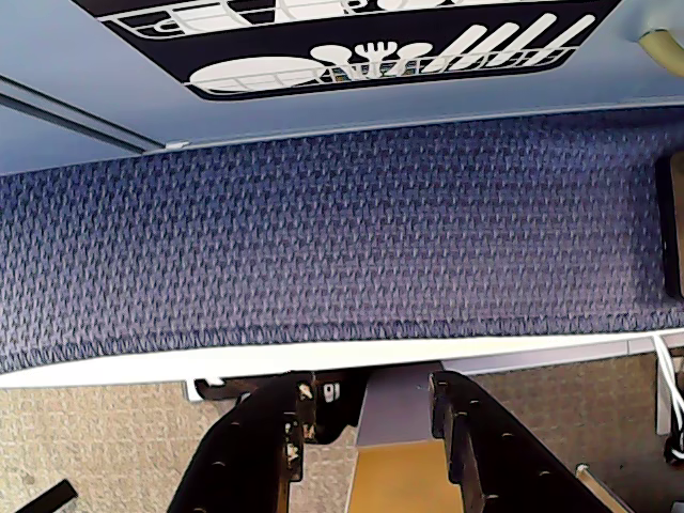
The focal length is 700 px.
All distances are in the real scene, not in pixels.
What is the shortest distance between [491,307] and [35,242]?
23.0cm

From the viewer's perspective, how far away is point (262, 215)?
0.340m

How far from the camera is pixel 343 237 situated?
34.1 centimetres

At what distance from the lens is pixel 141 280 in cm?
34.4

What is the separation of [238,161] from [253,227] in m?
0.032

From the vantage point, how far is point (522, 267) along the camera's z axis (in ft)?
1.128

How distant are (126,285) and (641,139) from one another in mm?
265

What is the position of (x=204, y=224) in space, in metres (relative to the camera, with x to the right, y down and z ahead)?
(-0.079, -0.013, 0.340)

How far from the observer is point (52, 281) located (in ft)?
1.129

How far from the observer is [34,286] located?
34.5 cm

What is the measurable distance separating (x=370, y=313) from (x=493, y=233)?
0.235 feet

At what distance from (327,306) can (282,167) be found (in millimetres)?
71

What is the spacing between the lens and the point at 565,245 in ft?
1.124

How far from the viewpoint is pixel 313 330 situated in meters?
0.346

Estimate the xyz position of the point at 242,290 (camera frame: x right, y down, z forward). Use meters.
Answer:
(-0.061, 0.019, 0.344)

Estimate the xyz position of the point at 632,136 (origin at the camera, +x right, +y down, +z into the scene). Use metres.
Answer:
(0.130, -0.057, 0.335)

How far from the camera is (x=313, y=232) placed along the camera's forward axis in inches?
13.41

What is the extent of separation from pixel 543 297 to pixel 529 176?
60 millimetres
